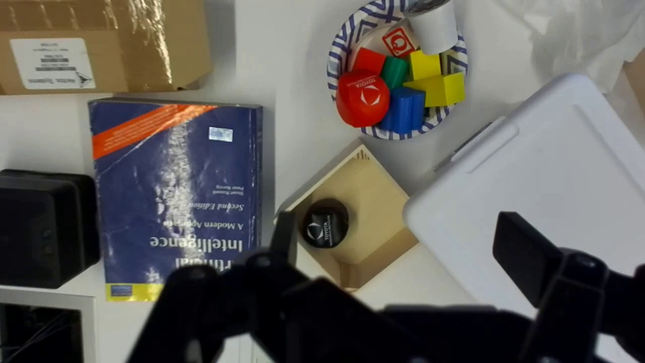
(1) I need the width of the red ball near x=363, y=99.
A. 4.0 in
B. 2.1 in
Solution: B
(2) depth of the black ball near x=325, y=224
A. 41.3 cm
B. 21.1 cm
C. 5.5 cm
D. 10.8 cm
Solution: A
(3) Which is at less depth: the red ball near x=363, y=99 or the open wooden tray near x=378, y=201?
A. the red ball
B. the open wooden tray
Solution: A
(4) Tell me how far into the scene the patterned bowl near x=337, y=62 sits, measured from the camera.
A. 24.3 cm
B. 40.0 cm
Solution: B
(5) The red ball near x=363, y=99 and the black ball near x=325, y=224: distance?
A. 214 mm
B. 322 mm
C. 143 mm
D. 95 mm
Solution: C
